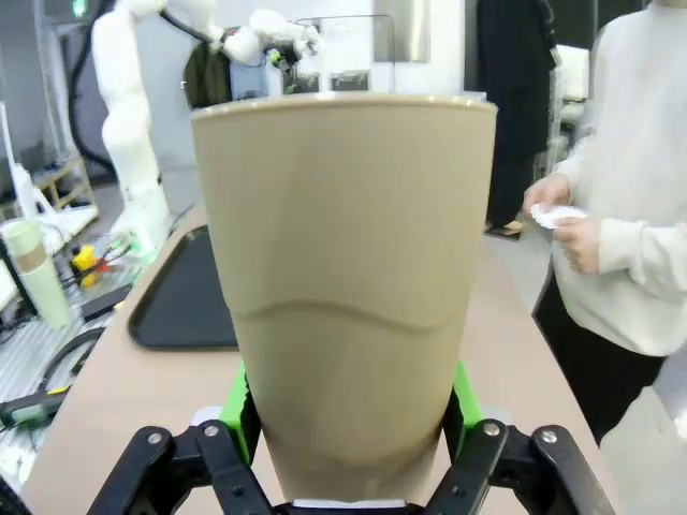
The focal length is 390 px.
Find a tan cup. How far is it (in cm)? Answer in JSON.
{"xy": [347, 199], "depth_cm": 7.0}
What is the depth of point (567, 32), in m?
2.963
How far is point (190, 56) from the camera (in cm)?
331.4
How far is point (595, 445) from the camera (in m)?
0.296
